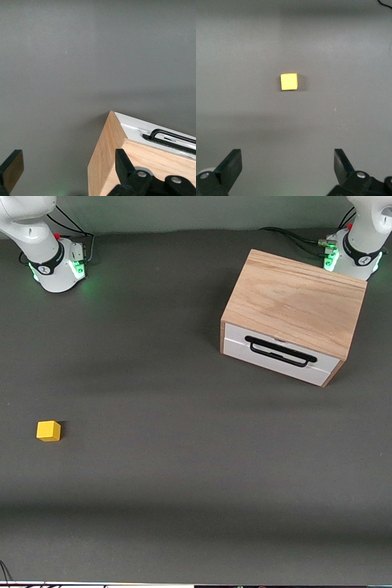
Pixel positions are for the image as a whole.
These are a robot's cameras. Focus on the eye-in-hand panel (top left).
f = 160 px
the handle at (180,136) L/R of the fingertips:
right
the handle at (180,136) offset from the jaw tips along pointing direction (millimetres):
250
